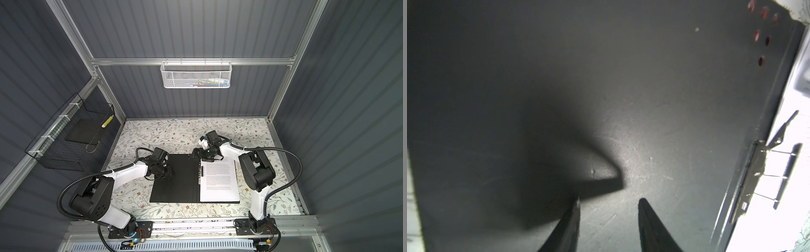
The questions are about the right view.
What is the depth gap between the gripper fingertips and the folder at x=625, y=87, along the approach direction only? Tell me briefly.
Answer:
Still 0.025 m.
Must the end effector translate rightward to align with the folder at x=625, y=87? True or false?
Answer:
true
how about the folder at x=625, y=87, up or down from the gripper's centerline in the gripper cam? Answer in a sentence.
Answer:
Move the hand up.
